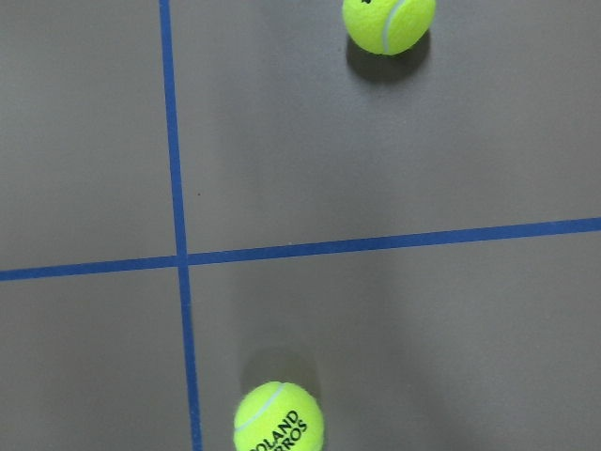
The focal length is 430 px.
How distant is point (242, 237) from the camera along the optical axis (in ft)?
1.25

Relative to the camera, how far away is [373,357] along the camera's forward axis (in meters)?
0.36

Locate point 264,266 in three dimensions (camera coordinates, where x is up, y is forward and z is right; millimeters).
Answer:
(-37, 378, -32)

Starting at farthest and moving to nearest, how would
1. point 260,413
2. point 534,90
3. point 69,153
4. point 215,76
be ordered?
point 69,153 > point 215,76 > point 534,90 > point 260,413

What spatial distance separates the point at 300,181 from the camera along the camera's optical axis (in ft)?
1.22

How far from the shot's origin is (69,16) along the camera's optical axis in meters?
0.42

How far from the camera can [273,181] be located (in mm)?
377

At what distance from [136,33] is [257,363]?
323mm

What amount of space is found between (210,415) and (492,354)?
24.5 centimetres

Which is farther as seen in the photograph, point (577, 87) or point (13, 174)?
point (13, 174)

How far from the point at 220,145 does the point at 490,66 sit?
0.23m

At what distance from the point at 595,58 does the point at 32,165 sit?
0.50 meters

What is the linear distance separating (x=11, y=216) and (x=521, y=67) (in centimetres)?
48.2

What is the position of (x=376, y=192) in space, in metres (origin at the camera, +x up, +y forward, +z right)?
(0.026, 0.361, 0.063)

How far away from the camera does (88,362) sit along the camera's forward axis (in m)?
0.41

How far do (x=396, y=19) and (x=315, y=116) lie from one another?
101 mm

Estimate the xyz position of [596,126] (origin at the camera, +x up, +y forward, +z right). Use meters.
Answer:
(0.075, 0.331, 0.227)

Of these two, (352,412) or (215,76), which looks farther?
(215,76)

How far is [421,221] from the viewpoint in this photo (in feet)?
1.16

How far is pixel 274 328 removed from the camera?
0.38 metres

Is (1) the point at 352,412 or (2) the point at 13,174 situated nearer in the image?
(1) the point at 352,412

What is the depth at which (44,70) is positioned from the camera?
423 mm

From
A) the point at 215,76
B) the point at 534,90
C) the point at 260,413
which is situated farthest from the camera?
the point at 215,76
